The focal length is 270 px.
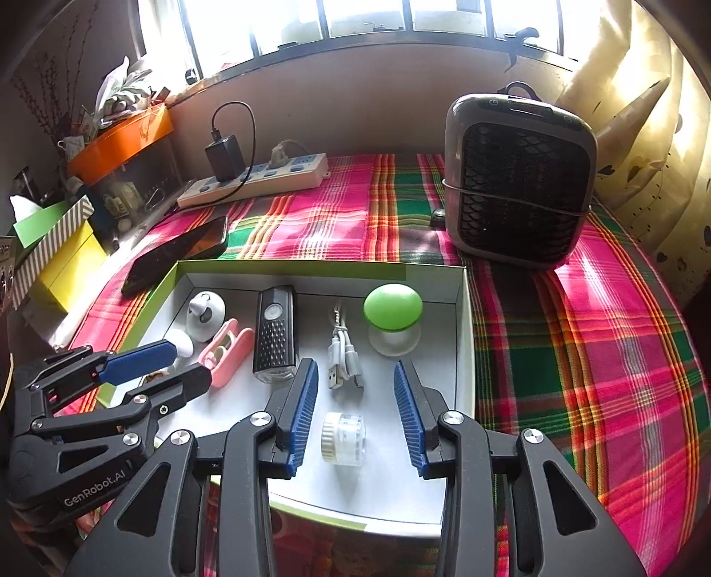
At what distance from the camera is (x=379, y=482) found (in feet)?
0.377

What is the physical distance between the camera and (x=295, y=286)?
199 mm

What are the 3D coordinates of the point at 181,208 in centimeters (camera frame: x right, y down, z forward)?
(-28.9, -15.1, 37.7)

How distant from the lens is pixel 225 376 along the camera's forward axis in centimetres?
16.1

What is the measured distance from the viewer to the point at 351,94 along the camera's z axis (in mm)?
366

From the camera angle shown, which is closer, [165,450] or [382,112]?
[165,450]

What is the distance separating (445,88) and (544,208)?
334mm

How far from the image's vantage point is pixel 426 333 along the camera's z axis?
16.9 centimetres

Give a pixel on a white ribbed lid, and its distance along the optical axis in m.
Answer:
(328, 437), 0.111 m

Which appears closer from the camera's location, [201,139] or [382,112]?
[382,112]

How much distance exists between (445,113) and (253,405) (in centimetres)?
47.5

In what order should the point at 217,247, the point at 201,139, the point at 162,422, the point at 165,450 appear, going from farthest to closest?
the point at 201,139
the point at 217,247
the point at 162,422
the point at 165,450

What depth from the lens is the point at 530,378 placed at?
138mm

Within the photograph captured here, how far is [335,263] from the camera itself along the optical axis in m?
0.177

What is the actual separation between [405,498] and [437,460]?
6.9 centimetres

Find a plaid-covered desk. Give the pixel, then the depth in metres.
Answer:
[577,337], 0.147 metres

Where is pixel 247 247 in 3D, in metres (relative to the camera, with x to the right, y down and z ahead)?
(-0.111, -0.053, 0.267)

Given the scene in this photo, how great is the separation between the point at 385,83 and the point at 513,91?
8.44 inches

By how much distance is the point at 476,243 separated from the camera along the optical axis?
19.1 centimetres
